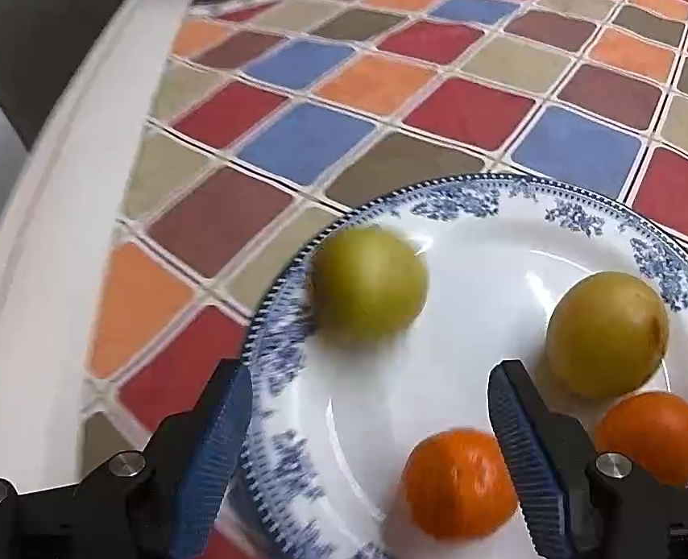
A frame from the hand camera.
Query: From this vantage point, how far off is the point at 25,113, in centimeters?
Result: Approximately 53.3 centimeters.
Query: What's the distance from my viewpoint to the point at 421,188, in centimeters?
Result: Its depth is about 24.5 centimeters.
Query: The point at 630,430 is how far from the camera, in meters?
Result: About 0.144 meters from the camera.
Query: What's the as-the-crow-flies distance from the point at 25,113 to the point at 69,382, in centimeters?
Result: They're about 49.9 centimeters apart.
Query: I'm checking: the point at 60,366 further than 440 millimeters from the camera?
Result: no
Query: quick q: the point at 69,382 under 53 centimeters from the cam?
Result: yes
